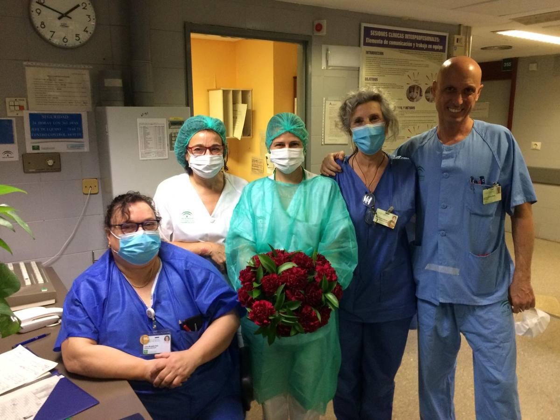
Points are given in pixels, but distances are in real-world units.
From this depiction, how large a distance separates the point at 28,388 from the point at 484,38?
5149 mm

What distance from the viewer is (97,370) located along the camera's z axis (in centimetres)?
142

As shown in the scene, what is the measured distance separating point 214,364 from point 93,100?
6.16 ft

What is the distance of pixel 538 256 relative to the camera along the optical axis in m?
5.26

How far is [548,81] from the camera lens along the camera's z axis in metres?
5.86

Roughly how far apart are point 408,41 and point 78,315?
354 centimetres

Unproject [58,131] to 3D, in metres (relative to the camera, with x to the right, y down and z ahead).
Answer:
(-1.33, -0.47, 2.61)

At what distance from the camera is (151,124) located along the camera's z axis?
265cm

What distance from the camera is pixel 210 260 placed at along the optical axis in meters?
1.93

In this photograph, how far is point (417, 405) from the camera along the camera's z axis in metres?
2.52

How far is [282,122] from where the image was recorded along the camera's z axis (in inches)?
73.0

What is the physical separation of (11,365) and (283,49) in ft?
13.5

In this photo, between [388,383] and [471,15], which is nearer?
[388,383]

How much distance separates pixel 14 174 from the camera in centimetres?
254

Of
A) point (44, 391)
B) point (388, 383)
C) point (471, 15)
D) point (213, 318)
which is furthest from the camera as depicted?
point (471, 15)

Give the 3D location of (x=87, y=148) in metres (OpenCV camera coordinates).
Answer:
(-1.20, -0.39, 2.72)

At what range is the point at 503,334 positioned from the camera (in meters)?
1.77

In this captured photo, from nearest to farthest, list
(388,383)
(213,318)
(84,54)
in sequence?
(213,318) → (388,383) → (84,54)

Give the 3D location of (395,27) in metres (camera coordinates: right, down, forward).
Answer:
(1.00, -1.58, 3.79)

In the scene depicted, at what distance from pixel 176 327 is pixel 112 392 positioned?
30 centimetres

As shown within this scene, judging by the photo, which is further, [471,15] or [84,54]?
[471,15]

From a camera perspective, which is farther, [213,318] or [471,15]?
[471,15]

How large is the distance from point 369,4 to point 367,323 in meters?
2.51
